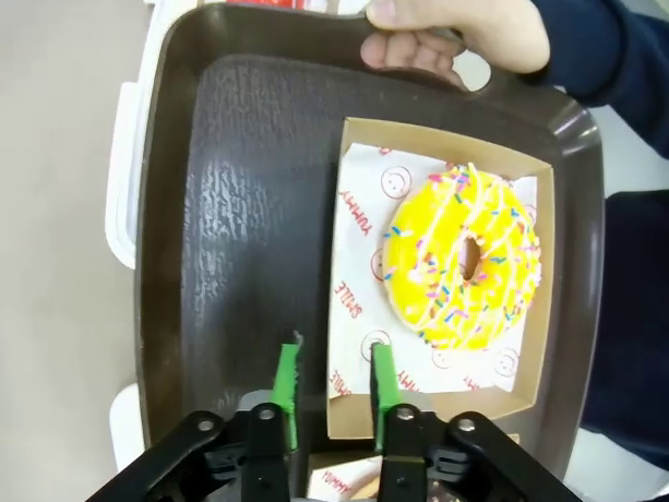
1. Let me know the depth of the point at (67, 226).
32.8 cm
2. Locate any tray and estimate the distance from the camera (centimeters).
(241, 154), 19.4 cm
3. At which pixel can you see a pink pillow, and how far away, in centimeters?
I don't see the pink pillow anywhere in the frame.
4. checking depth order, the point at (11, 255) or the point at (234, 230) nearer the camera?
The point at (234, 230)
